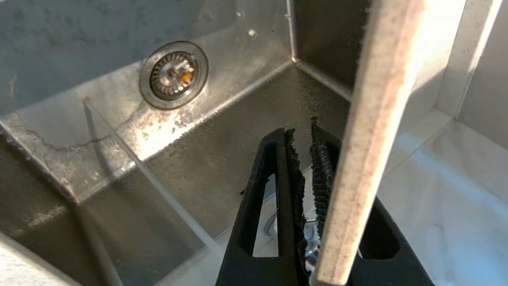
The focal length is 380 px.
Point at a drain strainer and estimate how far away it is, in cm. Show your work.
Pixel: (173, 72)
Endpoints: (144, 97), (203, 53)
Apparent size = √((203 − 144)² + (97 − 53)²) = 74 px
Physical size ≈ 11.7 cm
Distance = focal length × physical size ÷ apparent size = 380 × 11.7 ÷ 74 = 60.1 cm
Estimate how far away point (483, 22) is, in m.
0.625
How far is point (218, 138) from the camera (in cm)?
66.7
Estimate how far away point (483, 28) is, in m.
0.633
